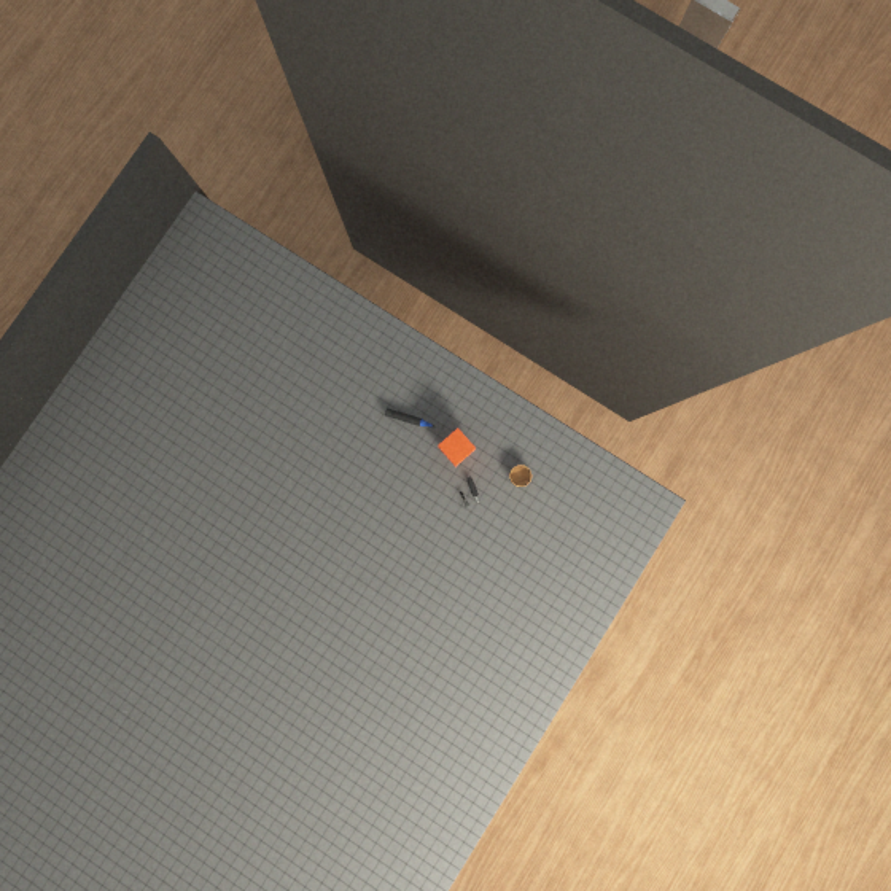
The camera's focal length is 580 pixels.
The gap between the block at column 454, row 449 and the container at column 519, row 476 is 0.07 m.
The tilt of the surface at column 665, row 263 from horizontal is 90°.
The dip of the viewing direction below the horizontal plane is 85°.
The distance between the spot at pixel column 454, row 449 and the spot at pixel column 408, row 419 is 0.10 m.
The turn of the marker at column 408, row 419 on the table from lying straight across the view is 17°.
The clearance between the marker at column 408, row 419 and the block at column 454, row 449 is 0.03 m.
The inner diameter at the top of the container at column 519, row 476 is 0.04 m.
